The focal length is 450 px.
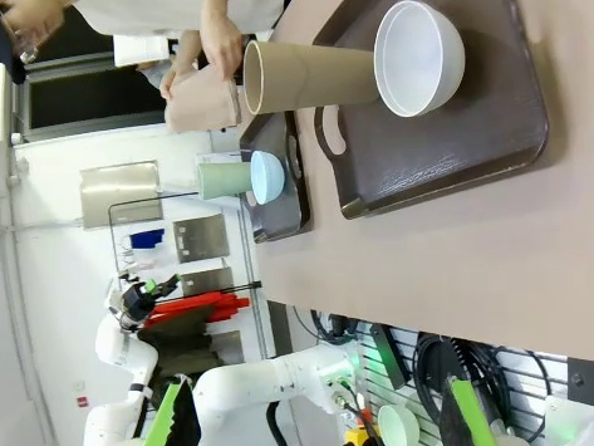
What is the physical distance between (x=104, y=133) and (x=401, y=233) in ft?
14.035

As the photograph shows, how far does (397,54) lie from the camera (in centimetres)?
45.5

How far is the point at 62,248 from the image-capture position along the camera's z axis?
158.74 inches

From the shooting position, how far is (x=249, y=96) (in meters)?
0.553

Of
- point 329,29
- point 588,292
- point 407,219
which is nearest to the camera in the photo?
point 588,292

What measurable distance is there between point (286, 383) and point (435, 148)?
30.03 inches

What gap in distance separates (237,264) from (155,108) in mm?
1792

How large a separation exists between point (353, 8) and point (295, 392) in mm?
872

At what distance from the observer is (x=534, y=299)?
0.367m

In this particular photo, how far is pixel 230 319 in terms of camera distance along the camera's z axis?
446.7 centimetres

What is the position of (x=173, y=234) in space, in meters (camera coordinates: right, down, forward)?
(-1.211, 0.101, 4.376)

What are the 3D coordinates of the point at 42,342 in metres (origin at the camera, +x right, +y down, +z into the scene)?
(-2.525, 1.128, 3.895)

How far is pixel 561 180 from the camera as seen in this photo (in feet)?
1.065

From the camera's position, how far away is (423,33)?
1.419ft

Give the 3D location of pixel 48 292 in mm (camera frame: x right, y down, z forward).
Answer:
(-2434, 634, 3961)

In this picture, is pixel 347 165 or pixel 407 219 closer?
pixel 407 219

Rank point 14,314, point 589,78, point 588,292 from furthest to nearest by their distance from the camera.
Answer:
point 14,314
point 588,292
point 589,78

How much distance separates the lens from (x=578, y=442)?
426 millimetres

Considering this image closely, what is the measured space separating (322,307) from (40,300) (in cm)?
403.2

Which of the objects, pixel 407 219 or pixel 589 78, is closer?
pixel 589 78

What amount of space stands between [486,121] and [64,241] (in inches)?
173.09

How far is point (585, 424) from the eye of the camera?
0.441m

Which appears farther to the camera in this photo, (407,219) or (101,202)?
(101,202)
